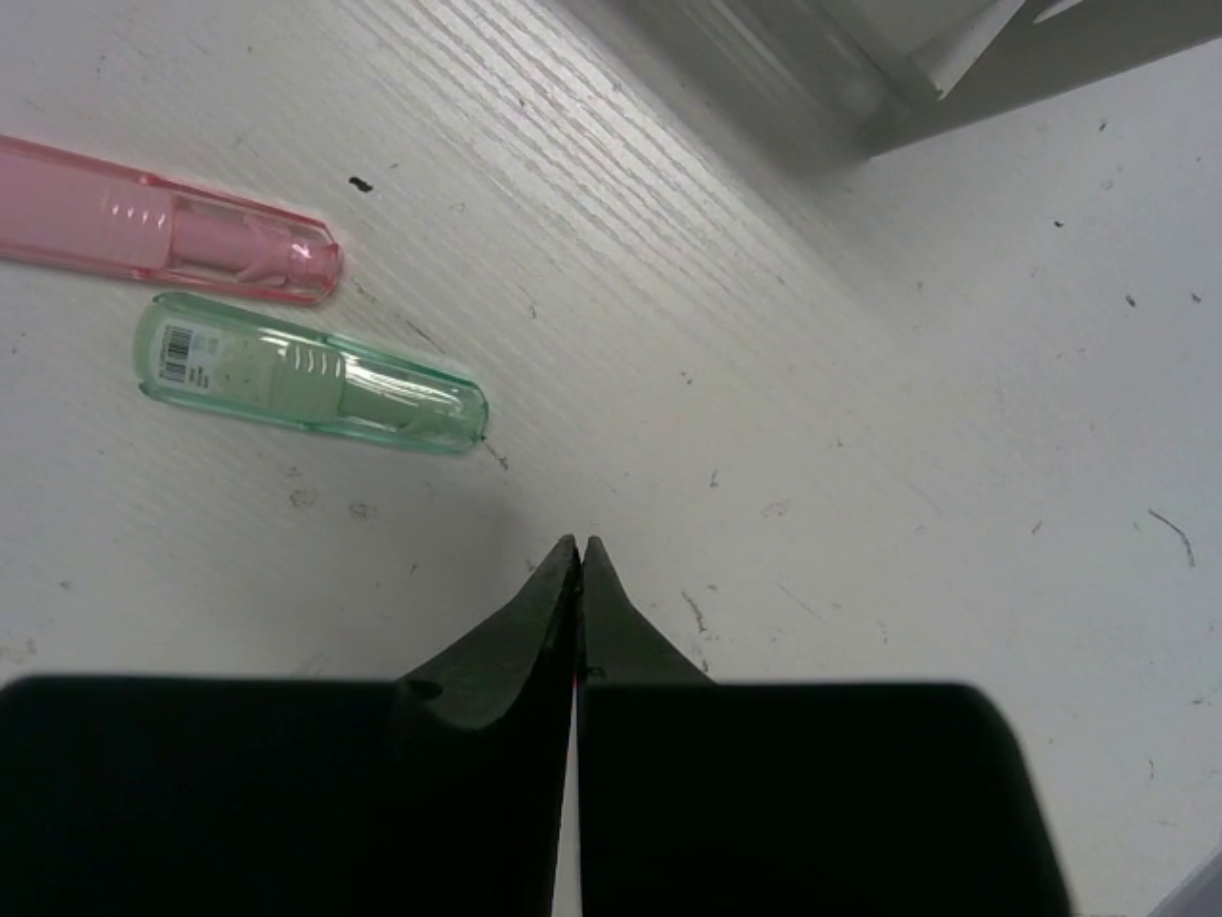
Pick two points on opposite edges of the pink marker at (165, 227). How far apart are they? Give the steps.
Actual size ≈ 2.3 cm
Edges: (157, 279), (173, 183)
Size in the image = √((173 - 157)² + (279 - 183)²) = 97 px
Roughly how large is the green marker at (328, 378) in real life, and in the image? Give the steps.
Actual size ≈ 8.5 cm
Edges: (136, 339), (488, 412)
Size in the image = √((488 - 136)² + (412 - 339)²) = 359 px
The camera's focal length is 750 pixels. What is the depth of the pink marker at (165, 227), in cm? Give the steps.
Distance from the camera = focal length × actual size / size in the image = 750 × 2.3 / 97 = 17.8 cm
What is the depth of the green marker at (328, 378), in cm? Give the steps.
Distance from the camera = focal length × actual size / size in the image = 750 × 8.5 / 359 = 17.8 cm
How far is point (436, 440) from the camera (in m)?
0.197
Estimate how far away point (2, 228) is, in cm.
16.9
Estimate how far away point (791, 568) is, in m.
0.229
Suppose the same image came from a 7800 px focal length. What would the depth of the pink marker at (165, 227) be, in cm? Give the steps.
Distance from the camera = focal length × actual size / size in the image = 7800 × 2.3 / 97 = 184.9 cm
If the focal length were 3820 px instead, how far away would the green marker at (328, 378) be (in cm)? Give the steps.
Distance from the camera = focal length × actual size / size in the image = 3820 × 8.5 / 359 = 90.4 cm
